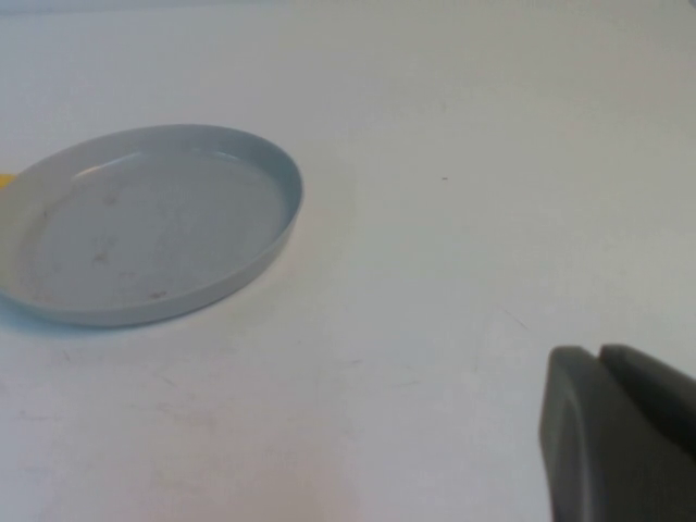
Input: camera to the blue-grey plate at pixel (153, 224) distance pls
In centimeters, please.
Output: About 39.6 centimeters
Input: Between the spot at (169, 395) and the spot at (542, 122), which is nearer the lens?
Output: The spot at (169, 395)
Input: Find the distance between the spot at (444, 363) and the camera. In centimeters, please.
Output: About 30.5 centimeters
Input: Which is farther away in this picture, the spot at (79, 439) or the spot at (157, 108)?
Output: The spot at (157, 108)
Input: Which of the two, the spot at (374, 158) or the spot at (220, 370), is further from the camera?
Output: The spot at (374, 158)
